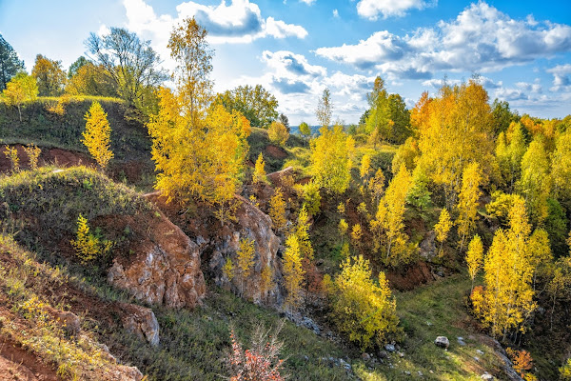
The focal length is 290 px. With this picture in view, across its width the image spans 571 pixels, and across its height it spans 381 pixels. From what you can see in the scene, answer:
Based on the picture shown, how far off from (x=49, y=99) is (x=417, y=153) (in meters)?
50.1

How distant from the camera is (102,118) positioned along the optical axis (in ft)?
78.1

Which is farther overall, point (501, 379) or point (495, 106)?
point (495, 106)

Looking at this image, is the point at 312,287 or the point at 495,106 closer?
the point at 312,287

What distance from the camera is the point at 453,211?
114ft

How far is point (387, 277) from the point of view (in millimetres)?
28422

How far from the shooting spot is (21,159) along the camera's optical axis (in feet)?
84.0

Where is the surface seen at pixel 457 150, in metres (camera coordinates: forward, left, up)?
(34.38, -20.63, 4.86)

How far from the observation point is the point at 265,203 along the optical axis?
30406 mm

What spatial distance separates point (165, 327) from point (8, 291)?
6.01 m

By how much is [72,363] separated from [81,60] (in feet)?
275

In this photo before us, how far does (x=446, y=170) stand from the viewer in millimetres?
35344

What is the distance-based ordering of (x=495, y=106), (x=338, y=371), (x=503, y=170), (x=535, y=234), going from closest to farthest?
(x=338, y=371) < (x=535, y=234) < (x=503, y=170) < (x=495, y=106)

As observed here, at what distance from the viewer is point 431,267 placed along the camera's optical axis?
3028 cm

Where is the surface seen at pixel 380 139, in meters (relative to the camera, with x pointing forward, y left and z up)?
(59.09, -19.55, 10.51)

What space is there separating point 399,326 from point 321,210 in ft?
49.6

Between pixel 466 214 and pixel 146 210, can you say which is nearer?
pixel 146 210

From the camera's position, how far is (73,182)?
1463 centimetres

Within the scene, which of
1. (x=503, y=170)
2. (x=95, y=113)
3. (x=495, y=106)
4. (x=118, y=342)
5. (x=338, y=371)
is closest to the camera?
(x=118, y=342)

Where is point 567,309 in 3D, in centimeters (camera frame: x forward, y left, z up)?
(2620, -2583, -1085)

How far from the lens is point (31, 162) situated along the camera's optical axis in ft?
66.8

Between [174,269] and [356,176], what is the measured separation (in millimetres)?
32704

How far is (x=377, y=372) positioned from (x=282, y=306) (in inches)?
314
